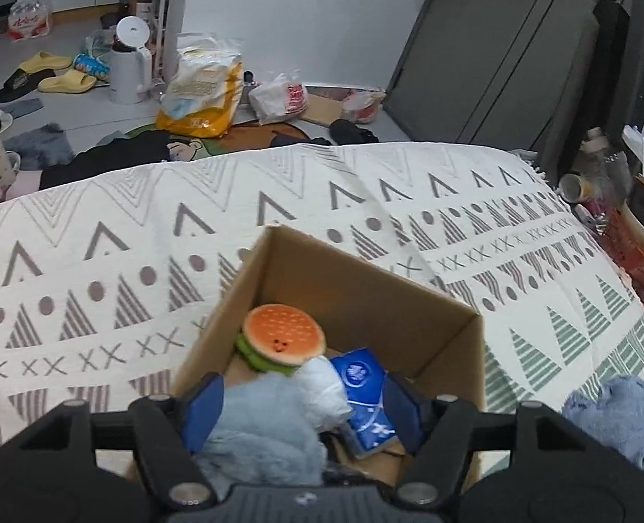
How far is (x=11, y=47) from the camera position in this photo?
51.02 inches

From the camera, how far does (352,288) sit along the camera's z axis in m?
0.252

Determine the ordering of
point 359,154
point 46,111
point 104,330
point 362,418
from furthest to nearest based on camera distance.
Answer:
1. point 46,111
2. point 359,154
3. point 104,330
4. point 362,418

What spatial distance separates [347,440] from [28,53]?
2108 mm

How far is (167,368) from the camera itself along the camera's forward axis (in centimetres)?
25.3

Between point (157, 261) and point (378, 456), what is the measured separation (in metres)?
0.231

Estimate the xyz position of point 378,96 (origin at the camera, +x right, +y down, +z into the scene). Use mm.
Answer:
(224, -641, 1406)

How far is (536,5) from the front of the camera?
89.7 centimetres

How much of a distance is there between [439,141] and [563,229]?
1.003 m

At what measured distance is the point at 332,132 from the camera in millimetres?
1323

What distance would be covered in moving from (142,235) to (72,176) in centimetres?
67.4

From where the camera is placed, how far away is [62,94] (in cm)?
111.1

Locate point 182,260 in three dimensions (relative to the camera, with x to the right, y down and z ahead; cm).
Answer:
(-11.6, -0.2, 31.3)

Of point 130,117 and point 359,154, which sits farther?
point 130,117

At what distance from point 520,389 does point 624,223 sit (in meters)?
0.439

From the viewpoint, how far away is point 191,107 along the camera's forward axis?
3.459 feet

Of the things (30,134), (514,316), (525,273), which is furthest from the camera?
(30,134)

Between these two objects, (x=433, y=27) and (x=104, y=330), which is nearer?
(x=104, y=330)

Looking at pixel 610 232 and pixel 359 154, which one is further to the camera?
pixel 610 232

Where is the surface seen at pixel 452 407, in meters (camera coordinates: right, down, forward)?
(0.035, 0.038, 0.093)

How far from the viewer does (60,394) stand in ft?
0.664

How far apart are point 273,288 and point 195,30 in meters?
1.117

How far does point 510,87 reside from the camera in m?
1.088
